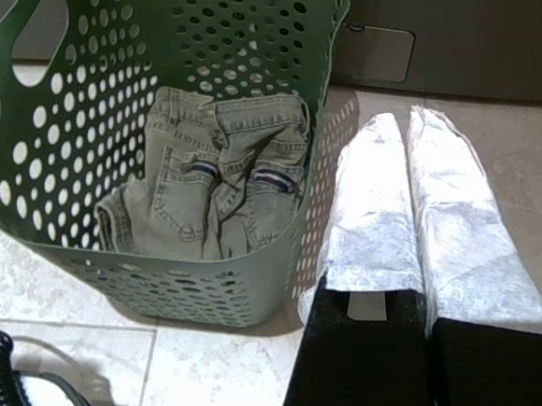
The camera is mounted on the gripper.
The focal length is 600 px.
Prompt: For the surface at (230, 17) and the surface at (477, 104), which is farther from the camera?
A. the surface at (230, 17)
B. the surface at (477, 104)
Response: B

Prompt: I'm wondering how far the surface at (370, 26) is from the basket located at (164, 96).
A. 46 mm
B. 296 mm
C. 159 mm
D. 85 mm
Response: B

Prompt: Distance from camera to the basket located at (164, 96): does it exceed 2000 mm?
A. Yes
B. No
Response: B

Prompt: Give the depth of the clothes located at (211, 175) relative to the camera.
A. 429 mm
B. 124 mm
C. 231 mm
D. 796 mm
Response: D

